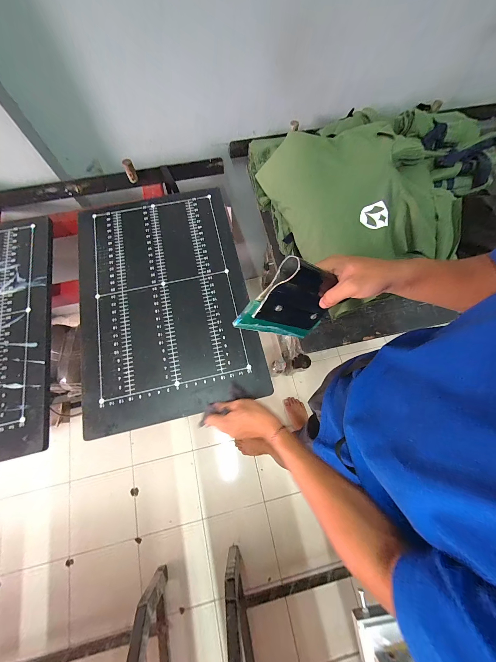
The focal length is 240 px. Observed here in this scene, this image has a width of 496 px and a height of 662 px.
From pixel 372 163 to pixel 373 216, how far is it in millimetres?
142

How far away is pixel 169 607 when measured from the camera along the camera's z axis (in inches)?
42.26

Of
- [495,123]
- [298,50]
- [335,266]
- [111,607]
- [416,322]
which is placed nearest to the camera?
[335,266]

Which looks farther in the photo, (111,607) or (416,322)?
(111,607)

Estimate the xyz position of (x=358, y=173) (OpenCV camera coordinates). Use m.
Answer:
(0.225, -0.321, 0.489)

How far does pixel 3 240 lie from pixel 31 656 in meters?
1.66

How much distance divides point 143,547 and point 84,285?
127.5cm

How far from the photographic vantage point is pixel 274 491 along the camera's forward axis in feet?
4.08

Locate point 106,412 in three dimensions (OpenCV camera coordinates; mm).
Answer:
(-294, 169, 499)

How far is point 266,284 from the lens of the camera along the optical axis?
1483 millimetres

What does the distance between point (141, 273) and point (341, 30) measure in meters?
0.71

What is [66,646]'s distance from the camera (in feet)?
3.33

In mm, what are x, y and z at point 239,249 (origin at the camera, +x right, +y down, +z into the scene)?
(-45, -435, 1285)

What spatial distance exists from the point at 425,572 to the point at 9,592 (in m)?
1.81

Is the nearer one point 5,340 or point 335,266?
point 335,266

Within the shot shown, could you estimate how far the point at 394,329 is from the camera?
1.875 feet

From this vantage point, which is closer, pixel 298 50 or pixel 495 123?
pixel 298 50

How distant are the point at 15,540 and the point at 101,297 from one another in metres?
1.47

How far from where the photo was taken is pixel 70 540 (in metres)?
1.16

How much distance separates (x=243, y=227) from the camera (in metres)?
1.16

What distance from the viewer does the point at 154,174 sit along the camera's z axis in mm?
720

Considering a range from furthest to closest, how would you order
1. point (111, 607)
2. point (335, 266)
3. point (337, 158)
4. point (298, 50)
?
point (111, 607) > point (298, 50) > point (337, 158) > point (335, 266)

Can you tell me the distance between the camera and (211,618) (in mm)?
1090
